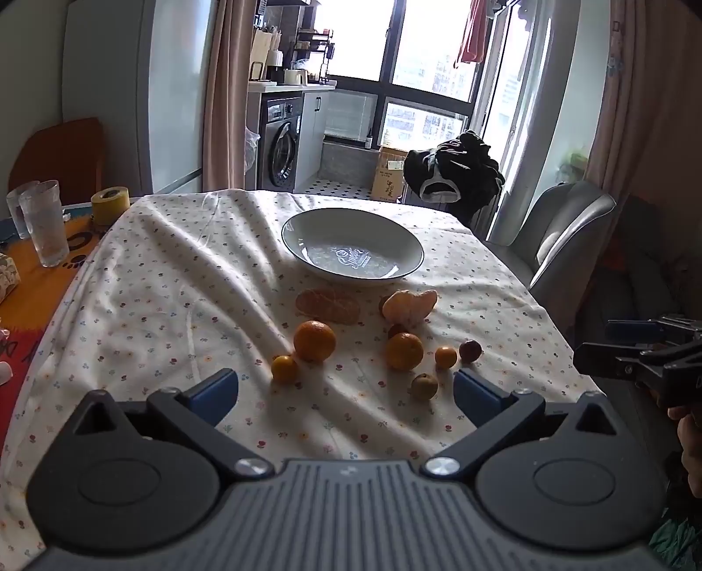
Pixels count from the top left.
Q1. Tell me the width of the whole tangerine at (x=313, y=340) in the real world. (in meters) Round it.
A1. Approx. 0.04 m

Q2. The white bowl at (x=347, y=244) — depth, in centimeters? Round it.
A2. Approx. 51 cm

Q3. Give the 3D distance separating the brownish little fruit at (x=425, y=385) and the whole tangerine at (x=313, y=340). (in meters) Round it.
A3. Approx. 0.12 m

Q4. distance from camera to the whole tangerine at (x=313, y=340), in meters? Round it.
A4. Approx. 0.30 m

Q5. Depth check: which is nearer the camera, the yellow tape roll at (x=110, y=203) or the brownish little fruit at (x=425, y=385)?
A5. The brownish little fruit

